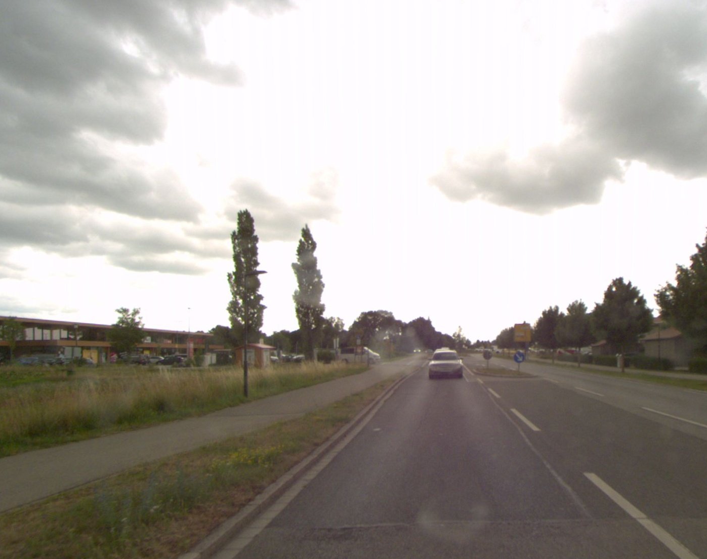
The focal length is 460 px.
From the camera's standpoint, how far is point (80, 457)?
801 centimetres

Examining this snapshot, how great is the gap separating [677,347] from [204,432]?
39648 mm

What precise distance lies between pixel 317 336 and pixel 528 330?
33.9 meters

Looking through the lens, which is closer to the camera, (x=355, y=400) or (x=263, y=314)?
(x=355, y=400)

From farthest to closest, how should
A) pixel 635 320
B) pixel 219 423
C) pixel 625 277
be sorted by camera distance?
pixel 625 277 → pixel 635 320 → pixel 219 423

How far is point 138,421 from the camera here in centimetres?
1104

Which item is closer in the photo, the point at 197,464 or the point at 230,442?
the point at 197,464

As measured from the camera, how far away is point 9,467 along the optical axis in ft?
25.1

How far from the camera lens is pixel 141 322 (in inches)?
2285

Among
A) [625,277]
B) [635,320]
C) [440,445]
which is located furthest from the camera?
[625,277]

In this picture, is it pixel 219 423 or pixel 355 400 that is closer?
pixel 219 423

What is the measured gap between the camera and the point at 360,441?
8.27m

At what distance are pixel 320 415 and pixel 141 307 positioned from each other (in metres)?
52.9

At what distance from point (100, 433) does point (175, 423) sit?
171 centimetres

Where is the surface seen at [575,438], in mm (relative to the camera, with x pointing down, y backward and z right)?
(2804, -7394, 3976)

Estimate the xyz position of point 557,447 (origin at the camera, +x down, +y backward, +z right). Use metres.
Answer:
(2.70, -6.76, 3.33)

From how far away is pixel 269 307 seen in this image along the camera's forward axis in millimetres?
55897

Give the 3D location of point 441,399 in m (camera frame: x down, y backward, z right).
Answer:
(3.93, -14.64, 2.93)

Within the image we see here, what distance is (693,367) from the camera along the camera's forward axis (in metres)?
30.5

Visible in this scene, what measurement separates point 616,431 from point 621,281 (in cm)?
2760

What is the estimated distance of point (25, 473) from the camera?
7.09 meters

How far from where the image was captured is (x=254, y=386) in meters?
17.4

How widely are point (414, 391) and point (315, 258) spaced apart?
38.0 meters
